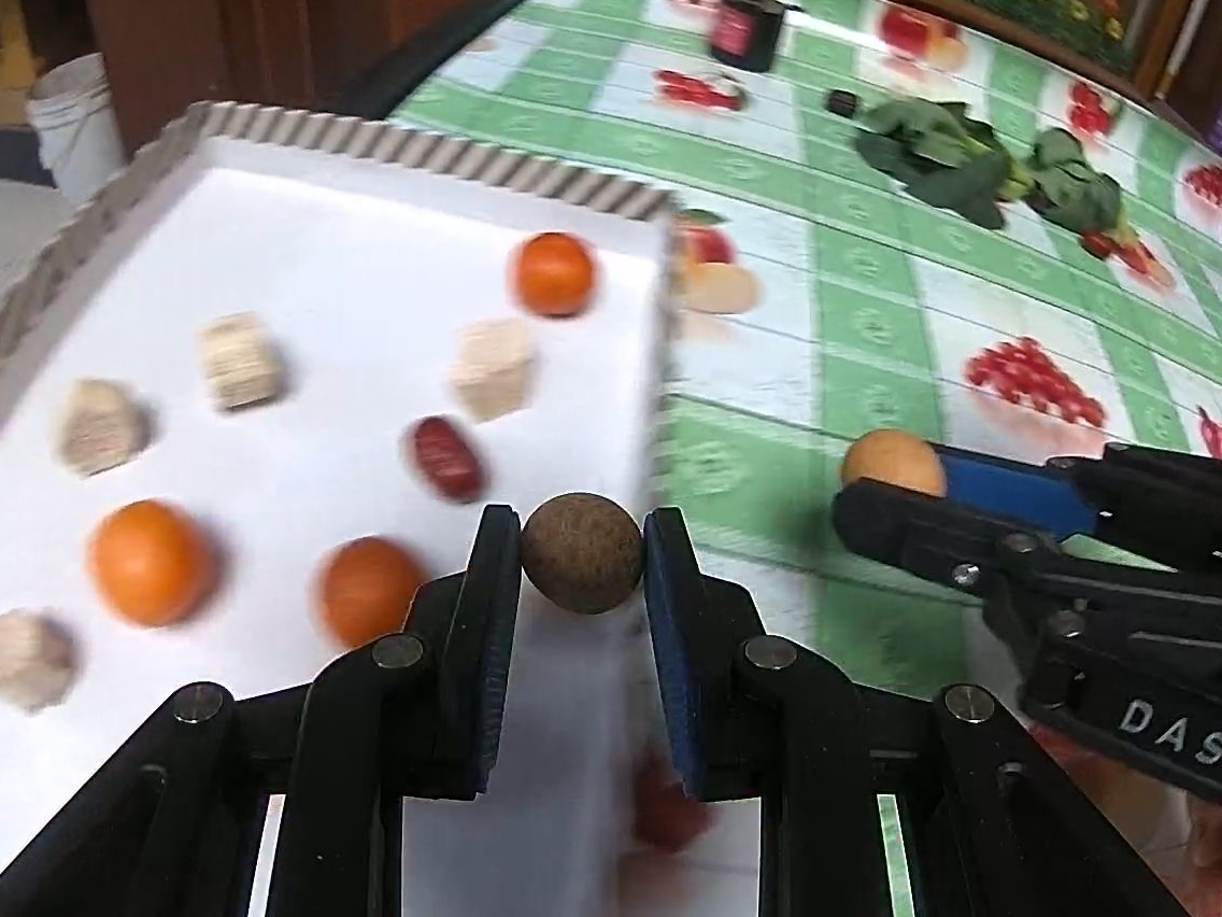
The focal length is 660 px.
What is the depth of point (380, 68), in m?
0.392
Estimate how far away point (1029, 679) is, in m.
0.080
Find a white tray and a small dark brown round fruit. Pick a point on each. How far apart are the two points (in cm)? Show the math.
White tray: at (296, 220), depth ≈ 26.1 cm
Small dark brown round fruit: at (583, 554), depth ≈ 11.4 cm
Gap in the image plane ≈ 15.6 cm
Depth gap = 26.1 - 11.4 = 14.7 cm
Straight-line distance = √(gap in the image plane² + depth gap²) = √(15.6² + 14.7²) = 21.4 cm
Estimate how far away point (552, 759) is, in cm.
14.7
